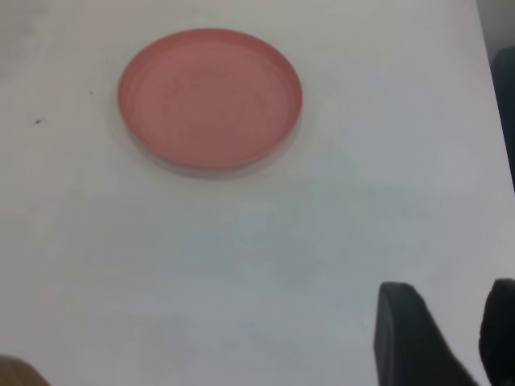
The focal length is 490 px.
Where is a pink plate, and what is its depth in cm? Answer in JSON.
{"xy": [210, 96], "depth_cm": 56.2}
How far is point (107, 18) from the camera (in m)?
0.64
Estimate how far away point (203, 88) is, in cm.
56.8
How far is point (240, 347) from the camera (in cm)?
42.0
